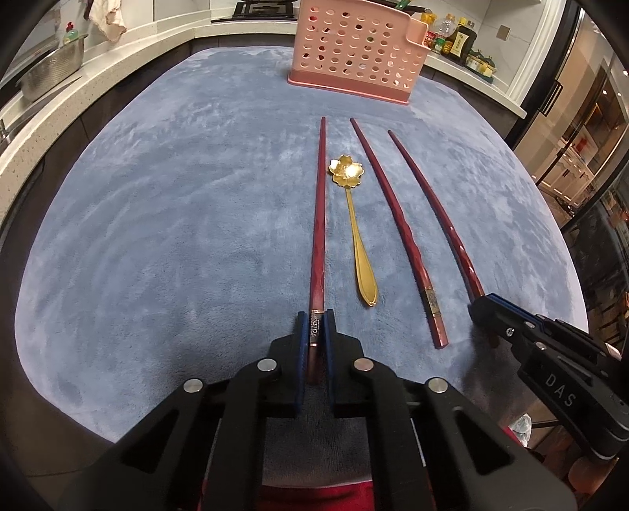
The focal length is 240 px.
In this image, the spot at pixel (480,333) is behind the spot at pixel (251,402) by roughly 7.6 cm.
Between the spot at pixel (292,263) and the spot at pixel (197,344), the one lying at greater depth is the spot at pixel (292,263).
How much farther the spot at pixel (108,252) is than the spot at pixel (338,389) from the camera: 5.2 cm.
